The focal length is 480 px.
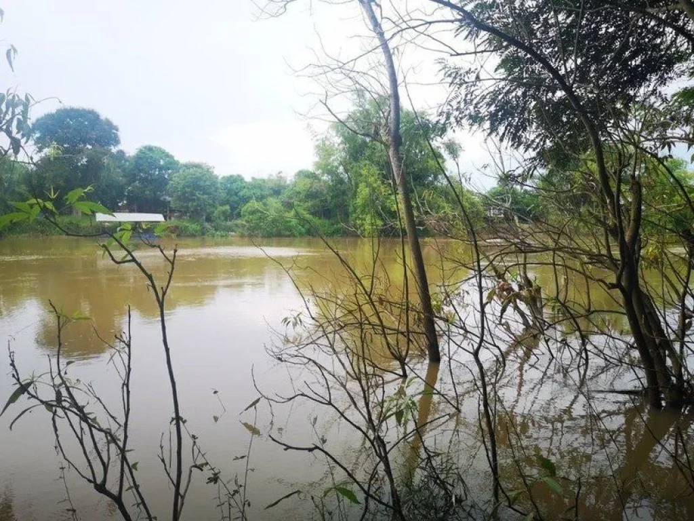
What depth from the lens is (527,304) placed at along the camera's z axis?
392 cm

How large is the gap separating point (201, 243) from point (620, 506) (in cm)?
1897

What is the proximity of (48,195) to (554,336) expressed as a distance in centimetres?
475

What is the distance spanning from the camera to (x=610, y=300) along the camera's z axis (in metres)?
6.44

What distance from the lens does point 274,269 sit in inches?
428

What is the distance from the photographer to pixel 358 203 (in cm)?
1348

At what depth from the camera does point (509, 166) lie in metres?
3.26

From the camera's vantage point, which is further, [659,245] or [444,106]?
[444,106]

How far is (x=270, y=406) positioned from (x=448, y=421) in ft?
3.67

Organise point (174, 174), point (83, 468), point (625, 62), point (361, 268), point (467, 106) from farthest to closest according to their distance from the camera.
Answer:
1. point (174, 174)
2. point (361, 268)
3. point (467, 106)
4. point (625, 62)
5. point (83, 468)

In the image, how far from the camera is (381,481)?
77.8 inches

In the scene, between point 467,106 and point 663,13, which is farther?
point 467,106

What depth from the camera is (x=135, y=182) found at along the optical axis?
1017 inches

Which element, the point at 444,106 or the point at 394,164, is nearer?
the point at 394,164

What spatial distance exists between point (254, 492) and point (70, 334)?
373 centimetres

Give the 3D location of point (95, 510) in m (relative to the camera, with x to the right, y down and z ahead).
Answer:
(-1.09, 1.08, 2.08)

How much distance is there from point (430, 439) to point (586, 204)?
1.94 metres

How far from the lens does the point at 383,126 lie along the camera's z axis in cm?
381

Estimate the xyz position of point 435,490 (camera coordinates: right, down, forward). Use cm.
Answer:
(40, 103, 215)

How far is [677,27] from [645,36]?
178cm

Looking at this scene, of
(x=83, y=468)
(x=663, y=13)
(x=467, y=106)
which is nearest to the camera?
(x=83, y=468)

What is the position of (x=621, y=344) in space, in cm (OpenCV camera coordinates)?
(263, 80, 461)

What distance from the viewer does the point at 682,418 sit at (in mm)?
2797
